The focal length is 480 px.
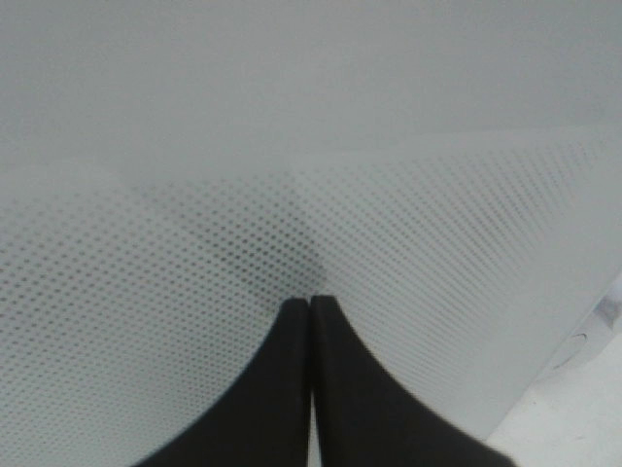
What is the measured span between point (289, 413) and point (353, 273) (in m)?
0.074

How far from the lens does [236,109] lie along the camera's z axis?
112mm

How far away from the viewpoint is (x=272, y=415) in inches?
2.77

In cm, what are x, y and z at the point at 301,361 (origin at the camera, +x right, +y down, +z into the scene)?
(-0.1, 2.8, 8.9)

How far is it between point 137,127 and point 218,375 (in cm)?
7.6

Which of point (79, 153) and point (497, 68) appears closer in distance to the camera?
point (79, 153)

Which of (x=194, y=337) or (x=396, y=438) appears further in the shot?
(x=194, y=337)

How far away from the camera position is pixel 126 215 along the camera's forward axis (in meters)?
0.113

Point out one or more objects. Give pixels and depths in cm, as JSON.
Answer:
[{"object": "door", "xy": [293, 117], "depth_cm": 11.7}]

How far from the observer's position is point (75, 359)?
0.123m

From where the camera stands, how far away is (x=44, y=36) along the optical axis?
3.71 inches

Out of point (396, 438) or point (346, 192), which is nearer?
point (396, 438)

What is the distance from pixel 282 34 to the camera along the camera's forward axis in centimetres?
10.9

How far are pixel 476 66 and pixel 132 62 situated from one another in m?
0.085

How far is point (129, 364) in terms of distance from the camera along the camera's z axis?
0.130 meters

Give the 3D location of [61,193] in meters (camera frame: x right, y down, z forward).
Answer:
(-0.054, -0.004, 0.106)

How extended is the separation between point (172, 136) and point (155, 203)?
0.017 metres

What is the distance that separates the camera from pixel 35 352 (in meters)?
0.118
